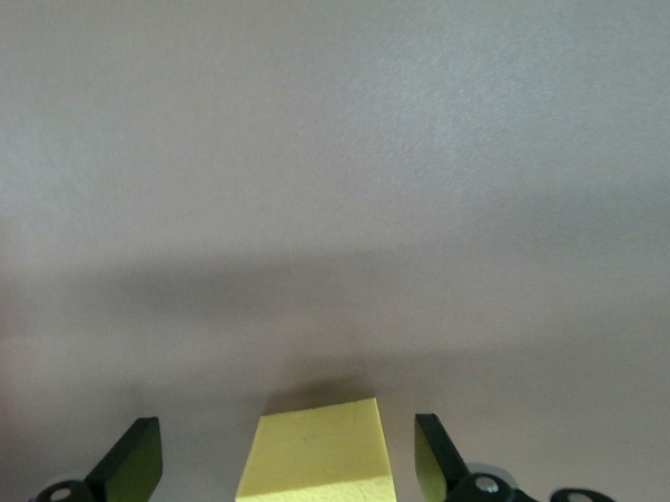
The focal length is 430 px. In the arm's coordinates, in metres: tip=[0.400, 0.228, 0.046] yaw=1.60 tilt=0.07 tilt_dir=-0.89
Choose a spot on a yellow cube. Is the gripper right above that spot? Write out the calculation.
Yellow cube: at (316, 465)
Spot straight below the gripper: (300, 368)
Gap right in the image ≈ 0.010 m
Gap up in the image ≈ -0.024 m
Image right, in the arm's axes = (cos(yaw), sin(yaw)) = (cos(1.60), sin(1.60)) = (-0.029, 1.000)
Image up, in the arm's axes = (-sin(yaw), cos(yaw)) = (-1.000, -0.029)
Move = gap right × image right + gap up × image up = 0.010 × (-0.029, 1.000) + (-0.024) × (-1.000, -0.029) = (0.024, 0.011) m
New position = tip + move = (0.400, 0.228) + (0.024, 0.011) = (0.424, 0.239) m
Length of the move = √(0.024² + 0.011²) = 0.026 m
Lined up (within 0.02 m)? 0.026 ≥ 0.02, so no
